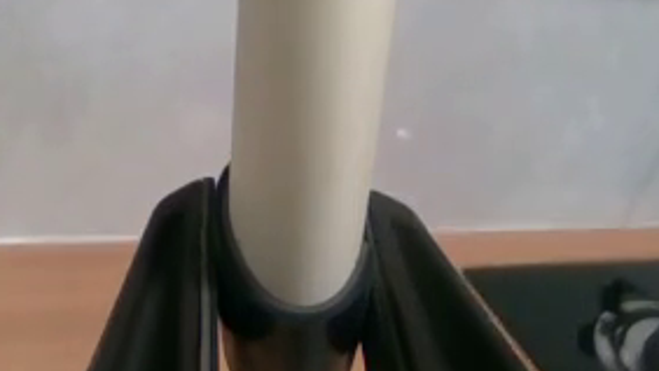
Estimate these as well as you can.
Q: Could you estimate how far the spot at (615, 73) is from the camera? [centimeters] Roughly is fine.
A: 85
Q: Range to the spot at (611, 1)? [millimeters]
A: 792
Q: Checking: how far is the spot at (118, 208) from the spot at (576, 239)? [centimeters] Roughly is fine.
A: 55
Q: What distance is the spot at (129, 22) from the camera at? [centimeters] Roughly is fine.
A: 63
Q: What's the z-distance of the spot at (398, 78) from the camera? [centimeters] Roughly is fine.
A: 75
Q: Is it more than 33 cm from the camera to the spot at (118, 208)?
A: yes
